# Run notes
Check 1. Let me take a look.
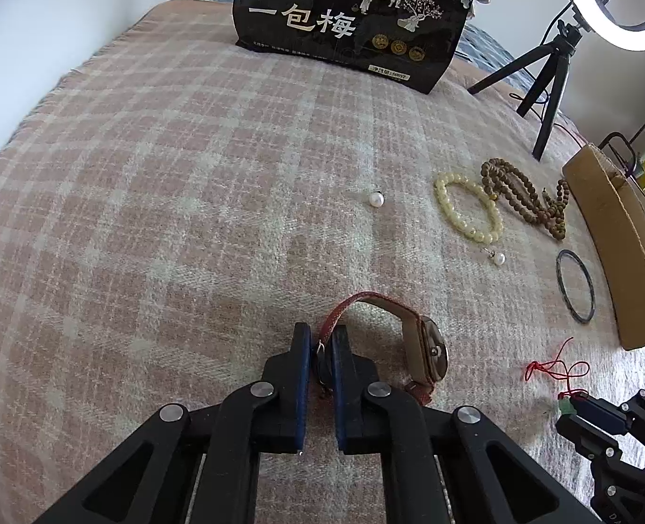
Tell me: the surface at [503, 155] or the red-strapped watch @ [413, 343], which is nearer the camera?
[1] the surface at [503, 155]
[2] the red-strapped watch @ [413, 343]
2
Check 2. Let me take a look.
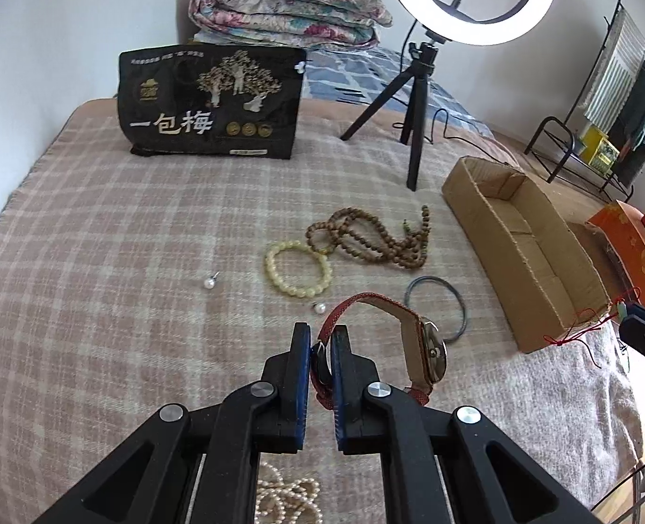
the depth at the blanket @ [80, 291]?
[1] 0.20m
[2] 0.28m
1
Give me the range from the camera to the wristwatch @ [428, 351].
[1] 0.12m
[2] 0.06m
1
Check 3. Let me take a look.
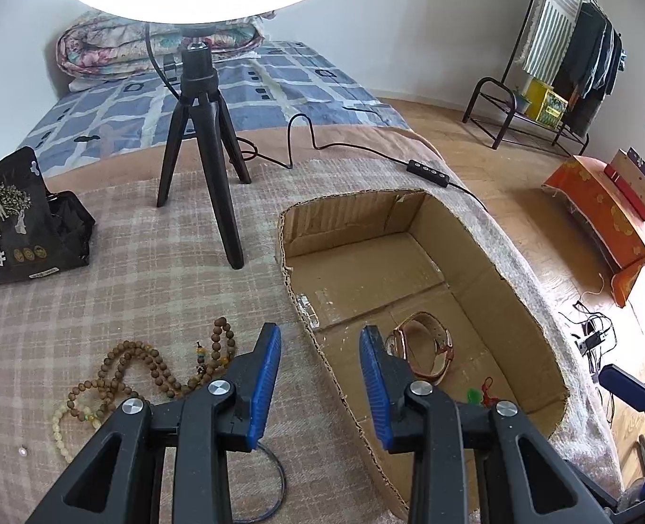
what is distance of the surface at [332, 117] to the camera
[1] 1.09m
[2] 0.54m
2
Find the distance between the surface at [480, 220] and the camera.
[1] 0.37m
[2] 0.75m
1
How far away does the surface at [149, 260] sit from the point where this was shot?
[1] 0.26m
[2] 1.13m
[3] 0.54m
1
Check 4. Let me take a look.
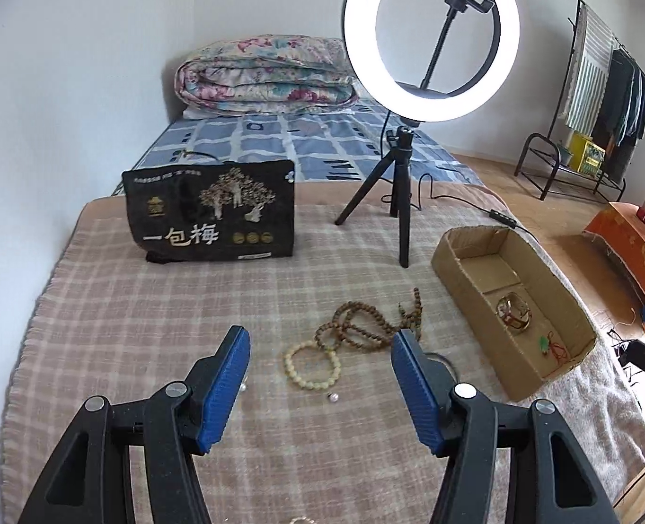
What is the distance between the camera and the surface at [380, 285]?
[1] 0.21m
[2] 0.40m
2
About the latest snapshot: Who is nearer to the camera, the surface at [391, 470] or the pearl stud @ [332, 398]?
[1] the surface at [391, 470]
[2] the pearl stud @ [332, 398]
1
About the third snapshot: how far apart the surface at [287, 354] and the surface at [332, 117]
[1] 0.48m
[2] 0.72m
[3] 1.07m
1
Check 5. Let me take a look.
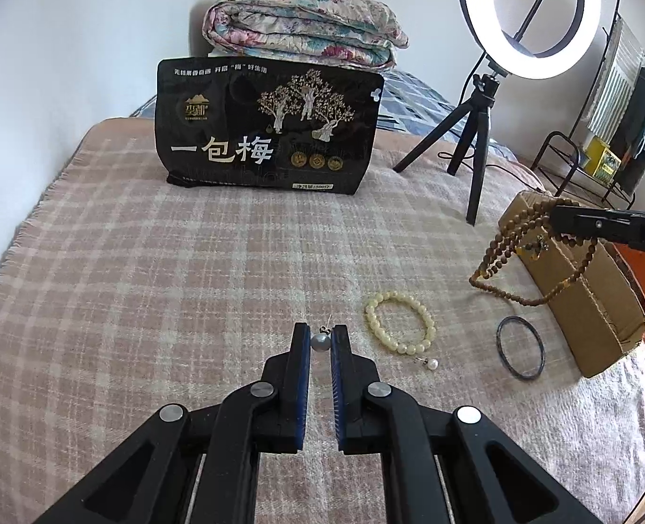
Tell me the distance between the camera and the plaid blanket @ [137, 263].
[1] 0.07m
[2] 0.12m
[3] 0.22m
3
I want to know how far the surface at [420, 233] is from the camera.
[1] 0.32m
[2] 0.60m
1
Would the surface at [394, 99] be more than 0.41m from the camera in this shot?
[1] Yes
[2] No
1
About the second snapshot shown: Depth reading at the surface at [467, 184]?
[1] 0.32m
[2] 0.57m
1
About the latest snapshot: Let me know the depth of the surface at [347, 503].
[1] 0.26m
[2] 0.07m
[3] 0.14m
3
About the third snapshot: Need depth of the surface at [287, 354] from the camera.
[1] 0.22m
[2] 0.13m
1
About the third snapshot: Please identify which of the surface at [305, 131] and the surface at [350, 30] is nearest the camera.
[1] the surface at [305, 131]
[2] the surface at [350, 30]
1
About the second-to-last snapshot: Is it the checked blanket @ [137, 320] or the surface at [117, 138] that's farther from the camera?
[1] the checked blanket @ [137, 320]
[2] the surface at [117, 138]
2
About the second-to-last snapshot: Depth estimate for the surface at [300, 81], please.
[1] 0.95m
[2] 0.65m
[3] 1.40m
1
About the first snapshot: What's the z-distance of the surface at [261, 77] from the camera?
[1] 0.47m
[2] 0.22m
2
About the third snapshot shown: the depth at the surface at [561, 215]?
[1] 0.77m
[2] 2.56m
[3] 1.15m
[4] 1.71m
3
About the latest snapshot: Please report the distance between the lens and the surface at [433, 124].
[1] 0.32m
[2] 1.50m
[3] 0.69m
3
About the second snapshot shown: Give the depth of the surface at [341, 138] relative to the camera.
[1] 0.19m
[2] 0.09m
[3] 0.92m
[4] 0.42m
4
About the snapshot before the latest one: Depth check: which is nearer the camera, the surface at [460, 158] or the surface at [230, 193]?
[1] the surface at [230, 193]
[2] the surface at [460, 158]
1
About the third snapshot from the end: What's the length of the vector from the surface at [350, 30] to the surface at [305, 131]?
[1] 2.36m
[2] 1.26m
2
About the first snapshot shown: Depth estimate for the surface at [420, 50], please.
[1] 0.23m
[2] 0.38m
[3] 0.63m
1
